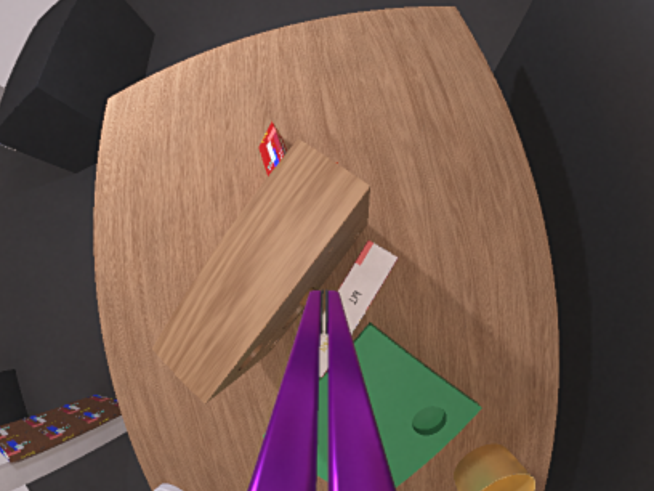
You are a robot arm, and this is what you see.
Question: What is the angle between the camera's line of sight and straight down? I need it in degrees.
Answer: 9 degrees

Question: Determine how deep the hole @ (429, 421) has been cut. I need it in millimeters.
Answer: 16 mm

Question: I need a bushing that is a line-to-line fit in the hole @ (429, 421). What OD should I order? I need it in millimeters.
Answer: 44 mm

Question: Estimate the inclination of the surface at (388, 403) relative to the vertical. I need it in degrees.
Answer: 90 degrees

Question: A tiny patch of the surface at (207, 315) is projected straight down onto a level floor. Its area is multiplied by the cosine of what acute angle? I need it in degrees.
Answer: 0 degrees

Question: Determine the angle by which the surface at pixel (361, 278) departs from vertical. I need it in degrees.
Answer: 90 degrees

